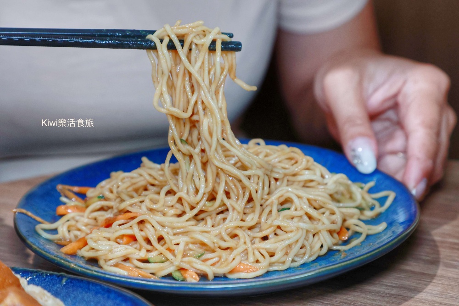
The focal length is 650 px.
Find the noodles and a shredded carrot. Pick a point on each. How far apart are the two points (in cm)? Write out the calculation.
Noodles: at (212, 186), depth: about 41.2 cm
Shredded carrot: at (134, 271), depth: about 37.4 cm
Difference in the image plane: about 6.4 cm
Depth difference = 41.2 - 37.4 = 3.8 cm
Distance = sqrt(difference in the image plane^2 + depth difference^2) = sqrt(6.4^2 + 3.8^2) = 7.4 cm
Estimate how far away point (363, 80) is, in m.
0.527
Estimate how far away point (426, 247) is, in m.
0.411
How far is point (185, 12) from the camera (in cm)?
55.9
